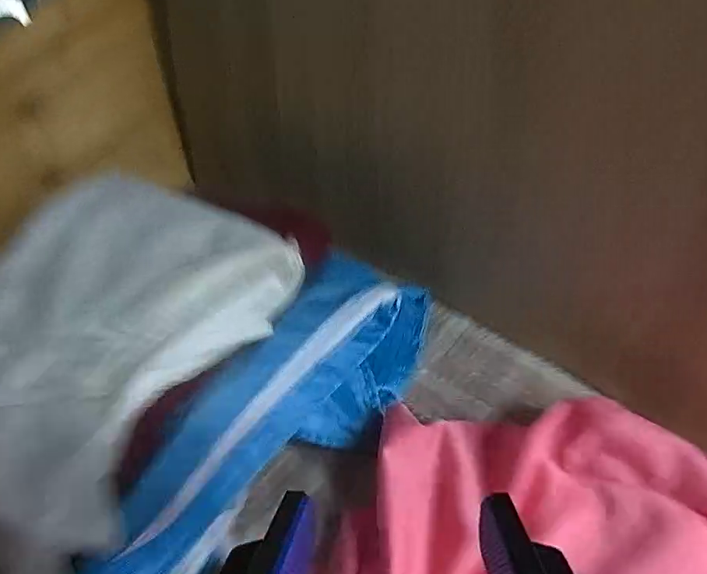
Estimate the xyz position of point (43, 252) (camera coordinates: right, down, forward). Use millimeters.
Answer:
(-203, -33, 267)

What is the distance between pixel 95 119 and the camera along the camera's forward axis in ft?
1.480

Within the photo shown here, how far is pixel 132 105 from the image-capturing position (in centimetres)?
47.2

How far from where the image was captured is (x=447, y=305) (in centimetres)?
28.8

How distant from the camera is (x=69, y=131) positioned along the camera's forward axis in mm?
437

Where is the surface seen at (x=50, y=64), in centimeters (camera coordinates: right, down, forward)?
(-32.4, -25.7, 39.8)

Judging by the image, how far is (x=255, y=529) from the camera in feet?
0.670

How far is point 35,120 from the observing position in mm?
408

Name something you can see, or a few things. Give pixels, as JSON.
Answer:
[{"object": "shirt", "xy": [627, 522]}]

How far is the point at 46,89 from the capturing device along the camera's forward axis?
0.405 meters

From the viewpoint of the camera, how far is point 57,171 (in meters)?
0.440
